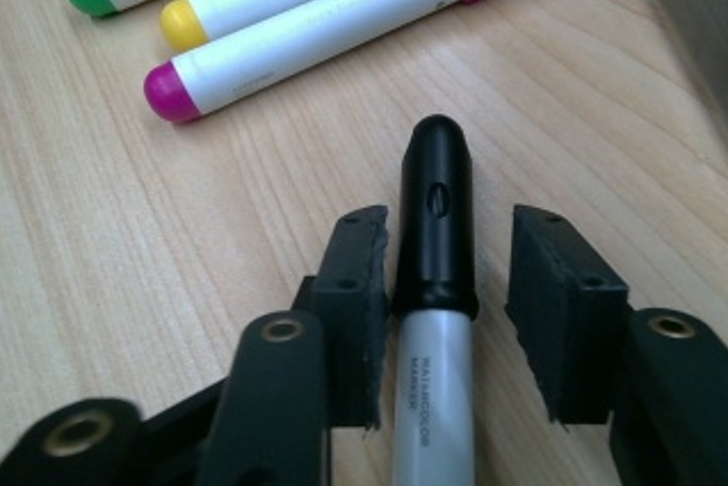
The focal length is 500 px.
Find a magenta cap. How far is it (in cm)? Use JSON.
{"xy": [167, 96], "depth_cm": 11.9}
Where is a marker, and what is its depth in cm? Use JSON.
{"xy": [243, 62], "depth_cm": 12.1}
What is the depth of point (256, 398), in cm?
5.4
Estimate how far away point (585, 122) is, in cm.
13.0
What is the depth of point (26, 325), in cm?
10.7
